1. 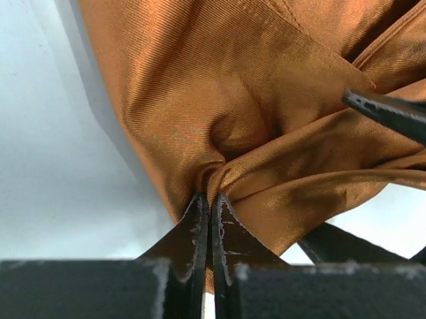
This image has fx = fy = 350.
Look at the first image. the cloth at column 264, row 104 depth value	14.5 cm
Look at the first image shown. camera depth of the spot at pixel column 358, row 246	15.0 cm
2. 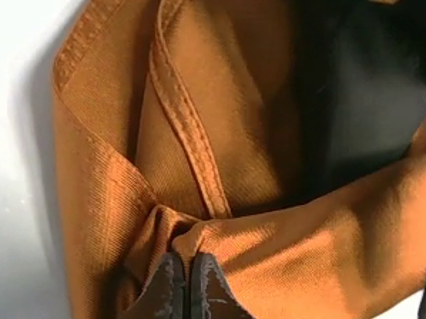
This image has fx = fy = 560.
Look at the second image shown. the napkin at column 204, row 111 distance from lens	16.8 cm
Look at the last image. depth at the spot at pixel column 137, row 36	15.4 cm
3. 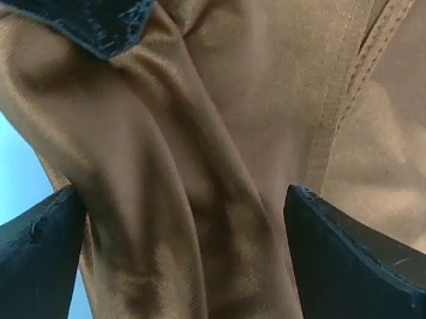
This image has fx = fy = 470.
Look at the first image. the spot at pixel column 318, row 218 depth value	16.8 cm
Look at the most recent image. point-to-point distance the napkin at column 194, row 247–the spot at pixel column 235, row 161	3.3 cm
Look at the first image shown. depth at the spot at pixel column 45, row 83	10.5 cm
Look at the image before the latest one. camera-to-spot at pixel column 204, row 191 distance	16.2 cm
